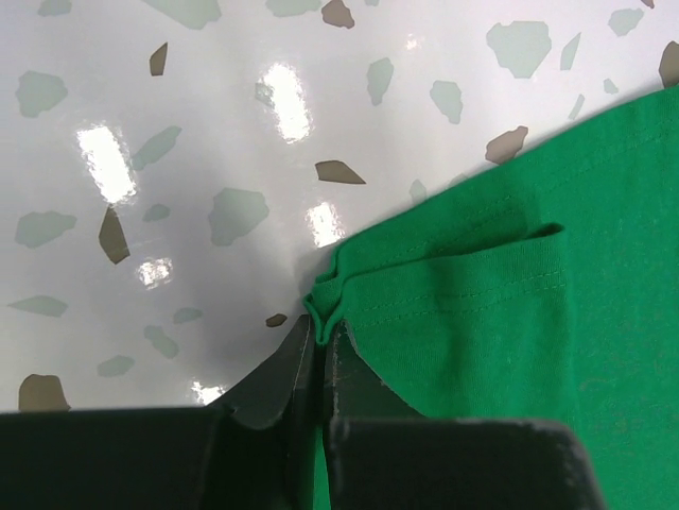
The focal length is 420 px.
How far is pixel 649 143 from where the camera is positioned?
6.99 inches

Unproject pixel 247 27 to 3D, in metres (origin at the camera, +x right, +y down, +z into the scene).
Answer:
(-0.031, -0.072, 0.128)

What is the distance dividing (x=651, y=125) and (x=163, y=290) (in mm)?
207

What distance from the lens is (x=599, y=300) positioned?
18.7cm

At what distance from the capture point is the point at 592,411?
0.20 m

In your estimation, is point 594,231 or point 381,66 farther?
point 594,231

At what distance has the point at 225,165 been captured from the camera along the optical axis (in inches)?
5.29

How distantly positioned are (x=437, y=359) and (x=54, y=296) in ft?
0.45

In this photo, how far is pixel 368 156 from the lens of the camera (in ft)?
0.48

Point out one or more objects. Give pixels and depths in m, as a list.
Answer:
- green hem (499, 309): 0.166 m

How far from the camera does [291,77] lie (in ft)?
0.44

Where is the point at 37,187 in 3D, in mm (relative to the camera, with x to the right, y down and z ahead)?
(-92, -21, 121)

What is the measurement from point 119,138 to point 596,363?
21.8cm

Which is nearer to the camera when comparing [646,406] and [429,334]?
[429,334]

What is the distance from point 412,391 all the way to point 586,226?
103 mm

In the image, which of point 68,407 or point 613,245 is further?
point 613,245

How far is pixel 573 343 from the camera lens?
184mm

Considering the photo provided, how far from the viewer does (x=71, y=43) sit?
0.12 metres
